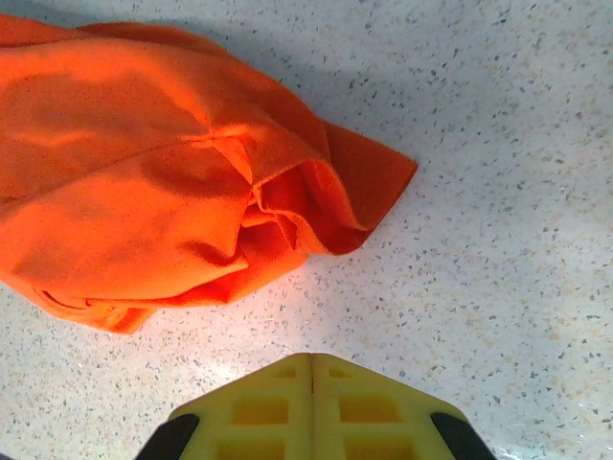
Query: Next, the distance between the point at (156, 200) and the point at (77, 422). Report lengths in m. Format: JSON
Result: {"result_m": 0.224}
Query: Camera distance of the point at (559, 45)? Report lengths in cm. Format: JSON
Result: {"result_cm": 19.3}
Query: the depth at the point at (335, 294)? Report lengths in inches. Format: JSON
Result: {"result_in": 9.1}
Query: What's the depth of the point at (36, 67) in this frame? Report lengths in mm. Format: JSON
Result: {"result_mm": 238}
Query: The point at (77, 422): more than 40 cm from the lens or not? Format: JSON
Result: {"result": false}
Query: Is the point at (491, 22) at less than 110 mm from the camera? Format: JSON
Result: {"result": false}
